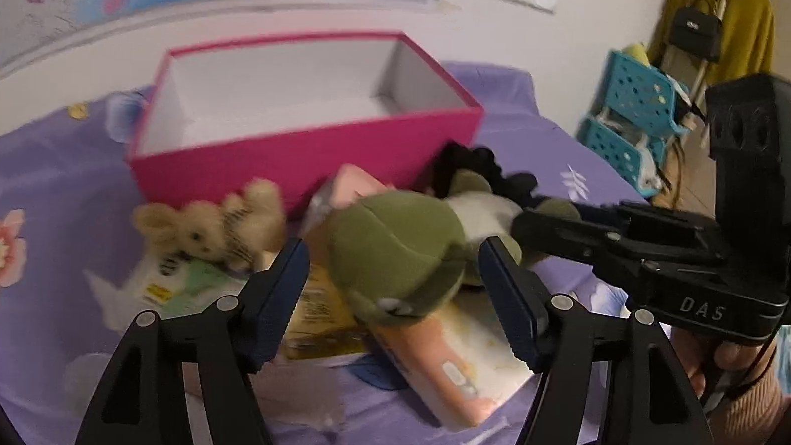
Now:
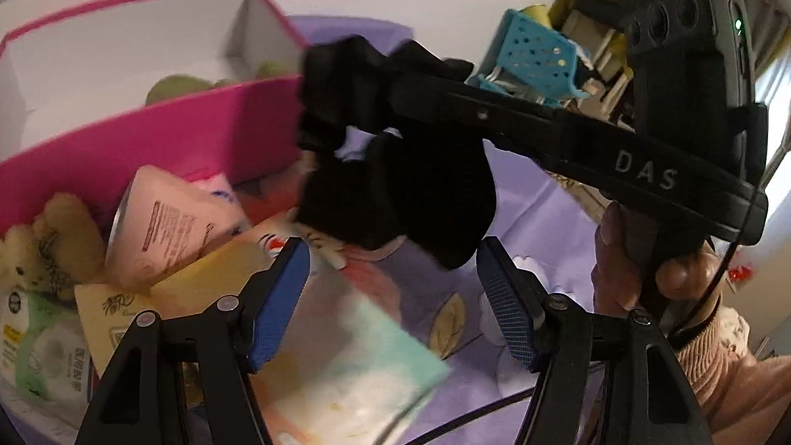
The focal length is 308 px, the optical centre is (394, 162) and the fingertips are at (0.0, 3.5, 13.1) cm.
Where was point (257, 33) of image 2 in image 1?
[410, 76]
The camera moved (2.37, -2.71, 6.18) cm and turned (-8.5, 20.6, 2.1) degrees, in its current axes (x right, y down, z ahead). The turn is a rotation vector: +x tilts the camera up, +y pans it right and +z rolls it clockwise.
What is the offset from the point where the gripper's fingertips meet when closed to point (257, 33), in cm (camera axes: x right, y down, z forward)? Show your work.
Same point in image 1: (410, 76)
Lens distortion: too large to triangulate
Estimated depth: about 26.3 cm
Right of the camera: about -13.4 cm
Down from the camera: about -12.7 cm
Offset = (right, down, depth) - fingertips = (-13.4, -12.7, 26.3) - (0.0, 3.5, 13.1) = (-13.4, -16.2, 13.2) cm
Would closing now pinch that exact spot? no
